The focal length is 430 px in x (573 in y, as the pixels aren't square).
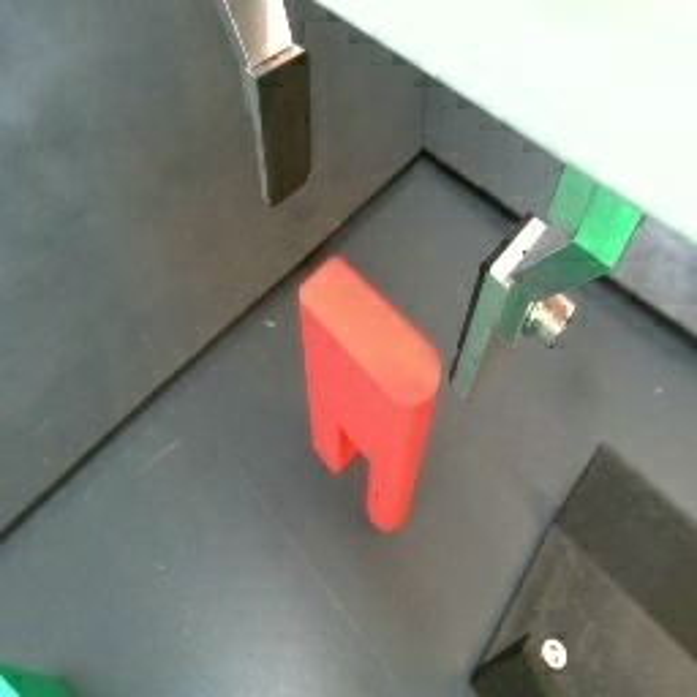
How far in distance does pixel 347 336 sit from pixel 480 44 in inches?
3.97

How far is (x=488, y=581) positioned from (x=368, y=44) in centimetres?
29.9

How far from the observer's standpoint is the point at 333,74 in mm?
319

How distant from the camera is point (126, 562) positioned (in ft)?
0.739

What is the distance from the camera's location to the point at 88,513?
0.778 ft

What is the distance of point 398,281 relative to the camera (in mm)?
312

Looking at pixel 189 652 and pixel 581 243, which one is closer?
pixel 581 243

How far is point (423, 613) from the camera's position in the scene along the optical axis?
213 mm

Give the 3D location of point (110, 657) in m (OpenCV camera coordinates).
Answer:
(-0.112, 0.112, 0.205)

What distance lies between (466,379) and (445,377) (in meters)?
0.140

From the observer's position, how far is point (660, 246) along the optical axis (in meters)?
0.285

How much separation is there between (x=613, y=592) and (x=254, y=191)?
0.272 metres

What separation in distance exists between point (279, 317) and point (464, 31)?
23.4cm

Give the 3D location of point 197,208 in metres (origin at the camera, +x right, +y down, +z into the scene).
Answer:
(-0.091, -0.068, 0.271)

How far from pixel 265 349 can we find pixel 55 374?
0.394 feet

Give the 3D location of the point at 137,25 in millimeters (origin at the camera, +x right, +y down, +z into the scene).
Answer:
(-120, -144, 249)

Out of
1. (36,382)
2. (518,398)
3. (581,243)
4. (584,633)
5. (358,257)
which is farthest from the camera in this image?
(358,257)

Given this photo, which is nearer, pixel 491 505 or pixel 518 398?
pixel 491 505

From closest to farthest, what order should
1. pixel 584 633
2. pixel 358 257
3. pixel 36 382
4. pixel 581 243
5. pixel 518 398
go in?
1. pixel 581 243
2. pixel 584 633
3. pixel 36 382
4. pixel 518 398
5. pixel 358 257

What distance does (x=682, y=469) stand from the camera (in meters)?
0.245

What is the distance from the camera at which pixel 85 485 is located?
24.4 centimetres

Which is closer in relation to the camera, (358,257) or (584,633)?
(584,633)

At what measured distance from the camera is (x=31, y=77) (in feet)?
0.737
